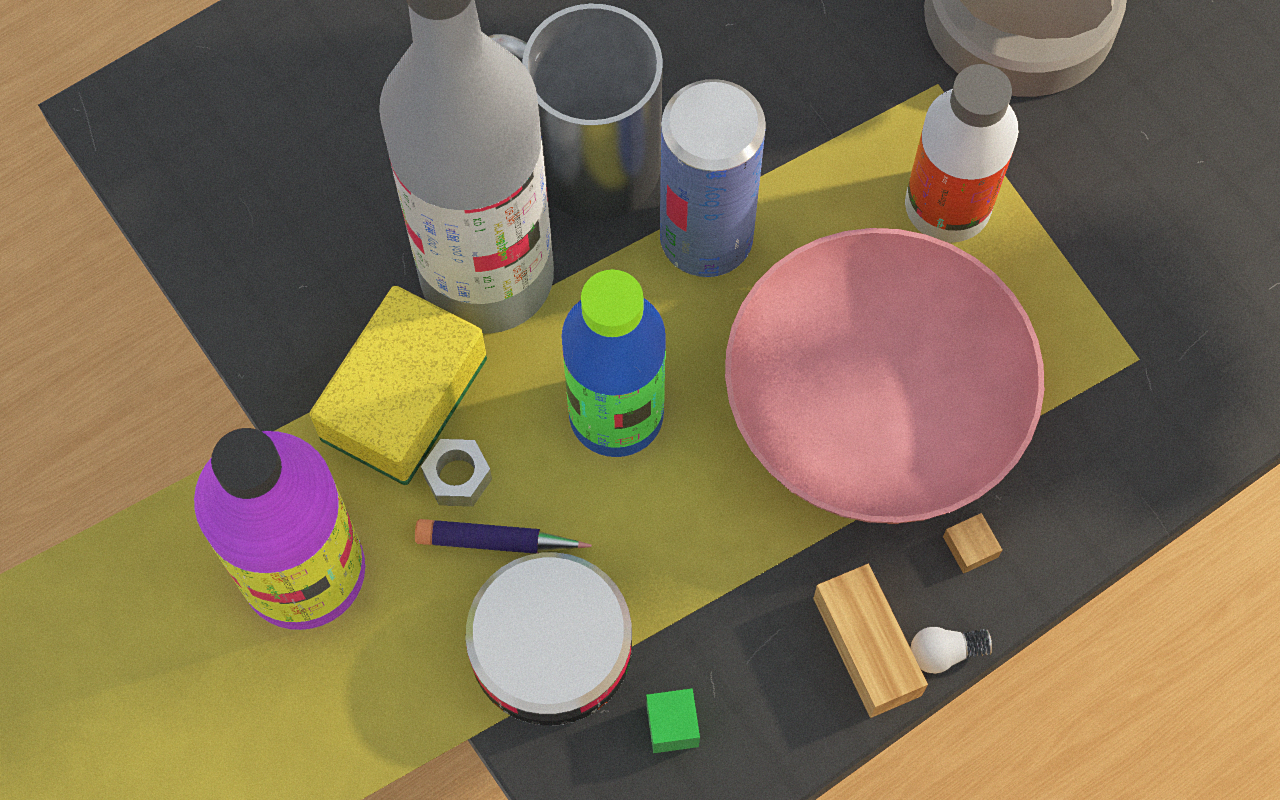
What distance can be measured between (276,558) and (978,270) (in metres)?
0.410

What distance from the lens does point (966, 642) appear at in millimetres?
1046

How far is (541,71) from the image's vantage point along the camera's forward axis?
43.79 inches

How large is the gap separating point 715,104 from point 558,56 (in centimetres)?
12.5

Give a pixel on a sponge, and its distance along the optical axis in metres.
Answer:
[399, 385], 1.077 metres

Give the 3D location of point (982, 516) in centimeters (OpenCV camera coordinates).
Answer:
(18.2, 6.2, 107.8)

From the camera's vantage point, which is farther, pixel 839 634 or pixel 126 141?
pixel 126 141

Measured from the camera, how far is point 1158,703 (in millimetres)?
1753

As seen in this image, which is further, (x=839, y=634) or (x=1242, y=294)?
(x=1242, y=294)

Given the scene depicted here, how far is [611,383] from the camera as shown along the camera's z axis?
1.006 meters

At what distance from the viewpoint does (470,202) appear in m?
0.985

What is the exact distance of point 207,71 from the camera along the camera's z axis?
1.196 m

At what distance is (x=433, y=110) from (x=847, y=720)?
380 millimetres

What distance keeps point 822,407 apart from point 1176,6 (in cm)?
34.1

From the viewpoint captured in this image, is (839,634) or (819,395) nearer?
(839,634)

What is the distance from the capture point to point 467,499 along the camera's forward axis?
1082 millimetres

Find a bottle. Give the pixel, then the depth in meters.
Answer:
(614,366), 0.998 meters

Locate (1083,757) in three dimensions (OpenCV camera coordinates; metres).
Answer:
(0.380, 0.306, 1.736)

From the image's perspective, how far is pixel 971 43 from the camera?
1162mm
